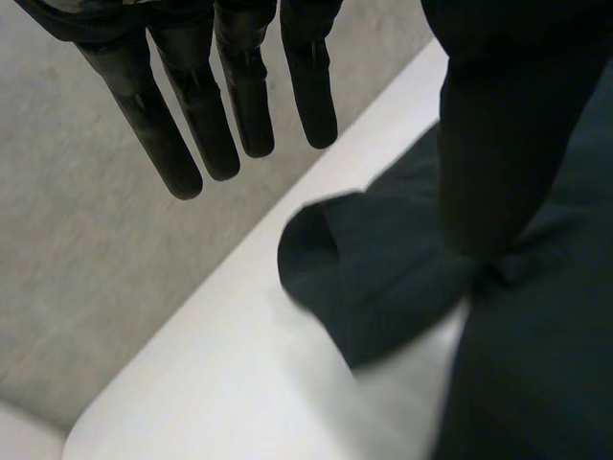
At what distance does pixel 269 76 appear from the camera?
715 millimetres

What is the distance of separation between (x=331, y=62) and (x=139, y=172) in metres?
0.436

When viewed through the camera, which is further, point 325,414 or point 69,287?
point 69,287

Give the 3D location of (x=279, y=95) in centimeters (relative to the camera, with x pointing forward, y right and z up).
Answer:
(72.7, -5.5, 26.7)

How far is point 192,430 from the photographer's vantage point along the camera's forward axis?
0.385m

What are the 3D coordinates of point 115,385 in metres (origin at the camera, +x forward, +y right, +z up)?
(0.629, -0.324, -0.258)

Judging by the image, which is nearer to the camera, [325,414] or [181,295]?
[325,414]

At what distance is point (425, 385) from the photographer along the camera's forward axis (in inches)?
9.92

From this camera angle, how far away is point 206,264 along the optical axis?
710 millimetres

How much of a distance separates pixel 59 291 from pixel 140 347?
0.165 metres

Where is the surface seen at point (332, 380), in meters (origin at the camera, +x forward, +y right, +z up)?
(0.307, 0.021, -0.121)

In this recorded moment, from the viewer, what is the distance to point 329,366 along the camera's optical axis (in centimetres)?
32.1

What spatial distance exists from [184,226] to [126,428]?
0.332 metres

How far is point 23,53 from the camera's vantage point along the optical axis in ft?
1.802

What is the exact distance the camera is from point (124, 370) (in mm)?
658

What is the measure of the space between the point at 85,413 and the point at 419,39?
39.58 inches

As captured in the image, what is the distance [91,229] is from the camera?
62.0cm

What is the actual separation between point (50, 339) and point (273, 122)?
54.4 cm

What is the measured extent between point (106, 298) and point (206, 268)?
0.174 metres

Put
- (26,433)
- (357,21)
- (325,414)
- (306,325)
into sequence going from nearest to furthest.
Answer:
(325,414) → (306,325) → (26,433) → (357,21)

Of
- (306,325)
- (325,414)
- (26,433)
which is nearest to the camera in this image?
(325,414)

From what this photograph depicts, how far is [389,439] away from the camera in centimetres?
24.1
